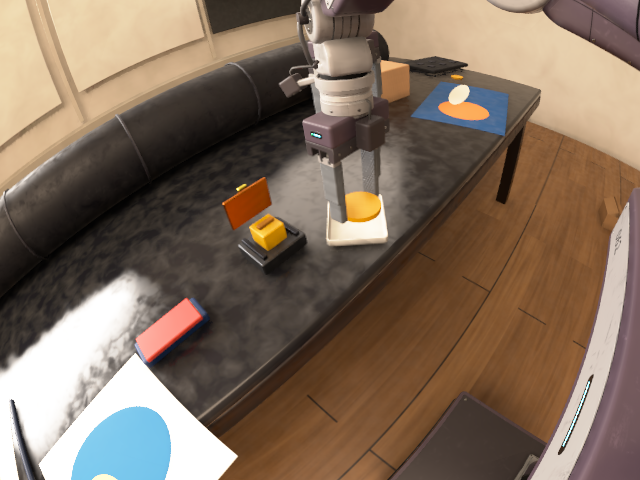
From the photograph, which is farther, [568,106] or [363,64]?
[568,106]

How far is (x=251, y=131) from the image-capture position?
109.9 centimetres

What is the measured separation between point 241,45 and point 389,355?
127.06 inches

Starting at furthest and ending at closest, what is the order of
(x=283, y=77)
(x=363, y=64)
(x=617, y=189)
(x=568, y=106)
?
(x=568, y=106) → (x=617, y=189) → (x=283, y=77) → (x=363, y=64)

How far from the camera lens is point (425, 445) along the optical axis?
27.66 inches

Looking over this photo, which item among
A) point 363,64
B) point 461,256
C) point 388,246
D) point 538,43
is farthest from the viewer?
point 538,43

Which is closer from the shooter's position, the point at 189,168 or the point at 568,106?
the point at 189,168

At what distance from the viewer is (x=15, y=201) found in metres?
0.582

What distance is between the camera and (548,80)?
2105mm

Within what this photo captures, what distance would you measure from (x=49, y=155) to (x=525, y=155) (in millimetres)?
3862

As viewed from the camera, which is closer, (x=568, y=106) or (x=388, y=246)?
(x=388, y=246)

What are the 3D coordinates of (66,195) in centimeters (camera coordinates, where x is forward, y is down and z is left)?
(67.2, -12.7, 72.2)

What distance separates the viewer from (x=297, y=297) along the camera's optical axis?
0.535 metres

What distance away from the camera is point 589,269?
4.076ft

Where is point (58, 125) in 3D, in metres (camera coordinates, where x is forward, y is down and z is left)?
(1.893, -0.996, 2.274)

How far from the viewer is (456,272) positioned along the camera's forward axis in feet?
4.614

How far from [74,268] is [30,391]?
377mm

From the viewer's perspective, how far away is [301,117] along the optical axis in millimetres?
1125

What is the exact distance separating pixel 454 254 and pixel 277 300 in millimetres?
1220

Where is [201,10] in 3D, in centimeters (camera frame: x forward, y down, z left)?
(224.3, -218.7, 112.9)

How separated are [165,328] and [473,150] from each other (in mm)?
895

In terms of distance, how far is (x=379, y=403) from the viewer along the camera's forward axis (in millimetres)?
1032

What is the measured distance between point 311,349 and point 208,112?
0.788 meters
